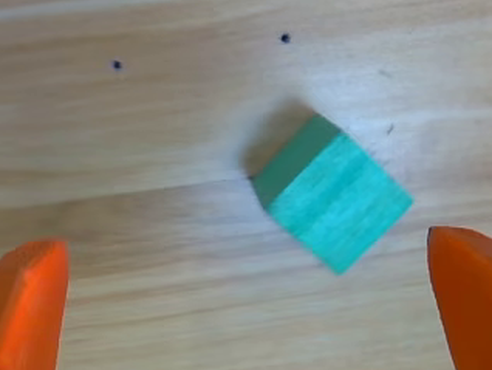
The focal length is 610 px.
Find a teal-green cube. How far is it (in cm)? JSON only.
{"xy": [322, 186], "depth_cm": 21.8}
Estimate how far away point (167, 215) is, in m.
0.26
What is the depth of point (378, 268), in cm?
27.5
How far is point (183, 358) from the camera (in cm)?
28.3
